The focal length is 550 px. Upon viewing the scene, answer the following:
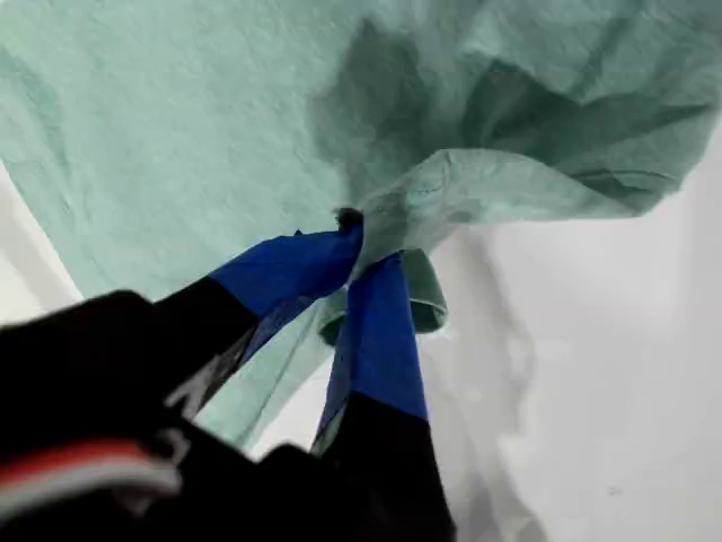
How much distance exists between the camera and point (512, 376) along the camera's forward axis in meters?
0.279

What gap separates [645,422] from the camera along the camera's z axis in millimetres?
266

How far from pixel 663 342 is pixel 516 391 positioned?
71mm

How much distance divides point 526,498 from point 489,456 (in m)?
0.032

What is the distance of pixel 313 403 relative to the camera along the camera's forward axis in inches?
13.00

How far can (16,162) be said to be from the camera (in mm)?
325

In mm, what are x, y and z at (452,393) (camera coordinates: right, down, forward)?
(51, 65, 295)

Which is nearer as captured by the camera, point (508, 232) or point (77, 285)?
point (508, 232)

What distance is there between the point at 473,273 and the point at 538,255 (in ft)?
0.101

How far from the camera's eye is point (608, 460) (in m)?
0.281

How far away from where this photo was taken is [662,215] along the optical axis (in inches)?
8.78

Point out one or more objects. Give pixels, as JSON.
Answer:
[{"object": "tshirt", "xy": [169, 136]}]

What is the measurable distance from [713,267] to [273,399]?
0.786 ft

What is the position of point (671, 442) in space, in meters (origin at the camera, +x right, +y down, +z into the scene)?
(0.149, 0.081, 0.265)

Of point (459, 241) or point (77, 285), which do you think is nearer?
point (459, 241)

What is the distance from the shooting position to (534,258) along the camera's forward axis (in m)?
0.250

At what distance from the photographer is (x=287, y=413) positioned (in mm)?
341
